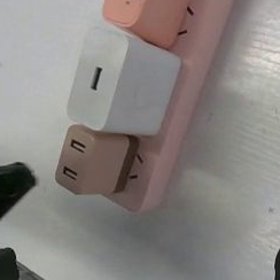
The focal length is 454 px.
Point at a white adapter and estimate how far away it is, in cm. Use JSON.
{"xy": [122, 81], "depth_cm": 24.4}
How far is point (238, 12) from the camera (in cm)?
28.8
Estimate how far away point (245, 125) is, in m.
0.29
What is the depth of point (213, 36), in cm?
27.9
